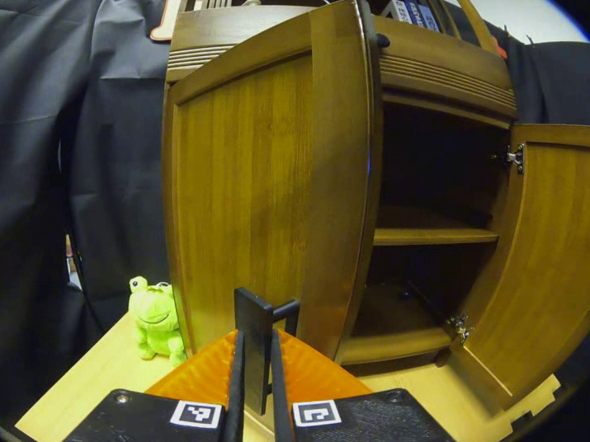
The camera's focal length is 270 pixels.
Operator: Can you tell how far the interior shelf at (432, 235) is from the camera?
Robot: About 36.1 centimeters.
Operator: Tell which is farther away: the spot at (183, 283) or the green plush frog at (156, 317).
Robot: The green plush frog at (156, 317).
Operator: Can you tell how far the light wooden table at (94, 383) is from the camera?
Robot: About 31.2 centimeters.
Operator: Range to the spot at (405, 105)?
Robot: About 30.1 centimeters.
Operator: What's the range from the camera to the spot at (437, 260)?
Robot: About 58.2 centimeters.
Operator: nearer the camera? the spot at (474, 217) or the spot at (71, 228)
Robot: The spot at (474, 217).
Operator: Checking: how far is the spot at (175, 149) from my camera right now?
Robot: About 28.7 centimeters.
